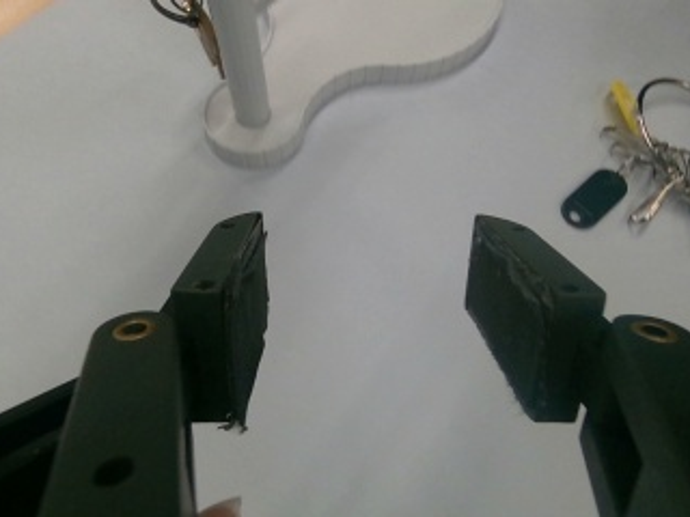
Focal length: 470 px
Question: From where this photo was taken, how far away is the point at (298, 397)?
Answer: Close to 0.225 m.

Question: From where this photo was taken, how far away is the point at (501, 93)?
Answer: Close to 0.299 m.

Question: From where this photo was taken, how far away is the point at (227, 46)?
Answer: Close to 0.215 m.

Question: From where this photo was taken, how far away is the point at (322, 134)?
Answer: Close to 0.279 m.

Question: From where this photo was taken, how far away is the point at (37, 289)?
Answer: Close to 0.236 m.

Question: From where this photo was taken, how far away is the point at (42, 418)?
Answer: Close to 0.068 m.

